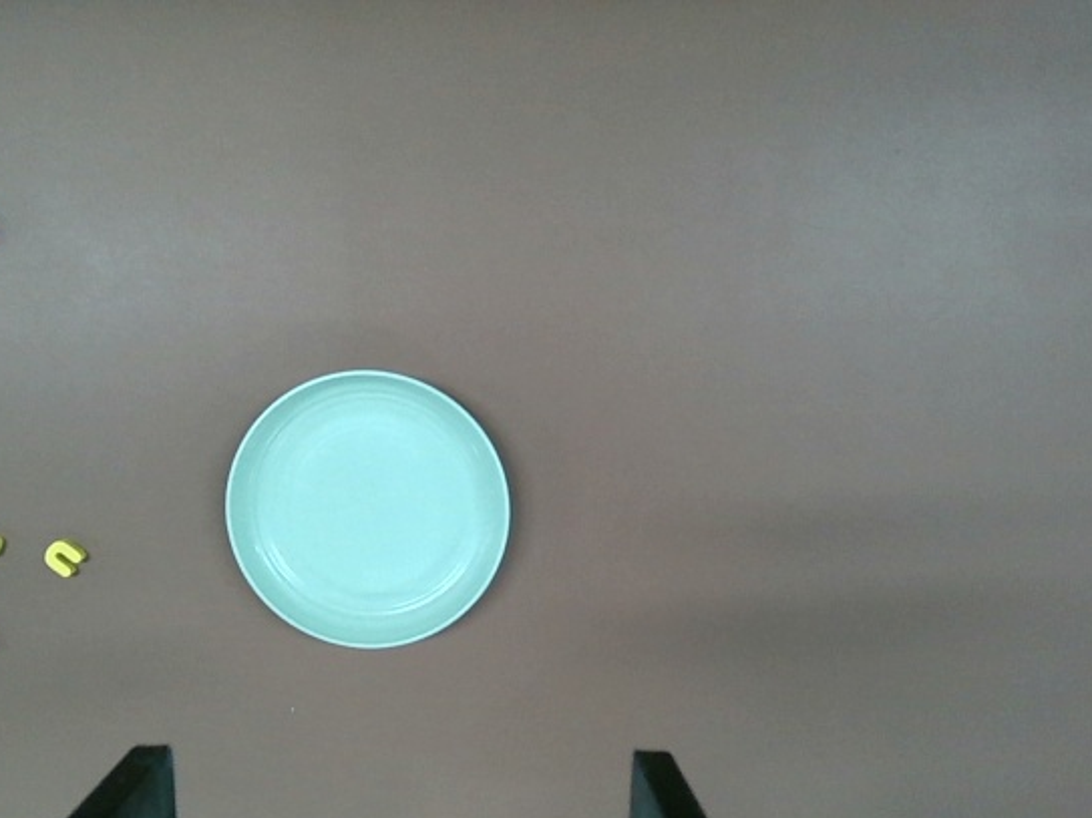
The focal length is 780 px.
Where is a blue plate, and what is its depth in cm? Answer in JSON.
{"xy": [369, 493], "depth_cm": 56.4}
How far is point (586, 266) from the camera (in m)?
0.537
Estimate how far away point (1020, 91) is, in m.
0.511
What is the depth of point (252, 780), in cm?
61.1
